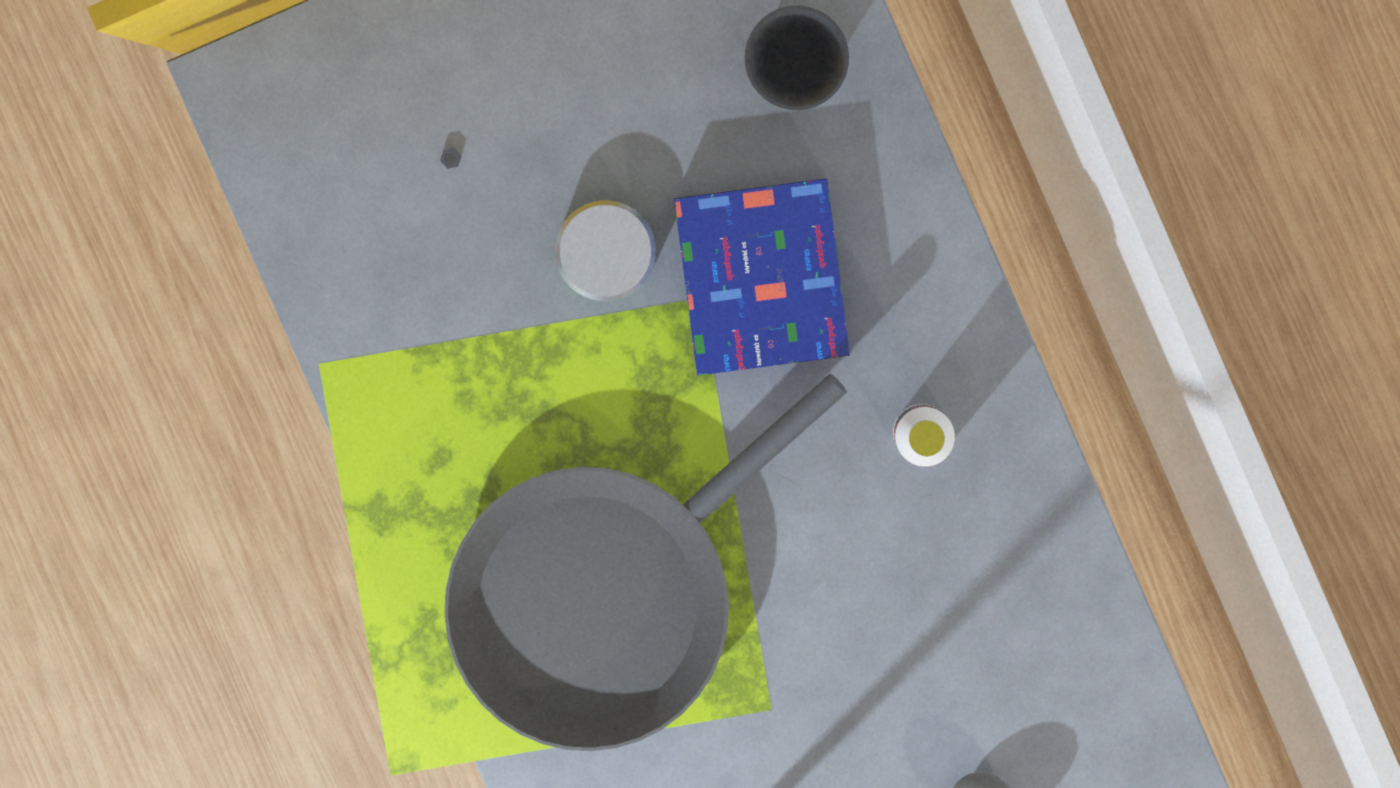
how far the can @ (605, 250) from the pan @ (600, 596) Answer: around 0.30 metres
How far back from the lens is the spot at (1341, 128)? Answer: around 5.75 metres
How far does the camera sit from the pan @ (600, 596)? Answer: around 4.91 metres
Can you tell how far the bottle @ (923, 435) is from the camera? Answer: around 4.79 metres
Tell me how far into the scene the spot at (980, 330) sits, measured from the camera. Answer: around 4.91 metres
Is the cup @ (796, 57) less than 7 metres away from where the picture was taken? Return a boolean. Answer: true
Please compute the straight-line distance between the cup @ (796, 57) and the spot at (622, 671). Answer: around 0.54 metres
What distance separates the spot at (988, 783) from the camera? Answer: around 4.88 metres
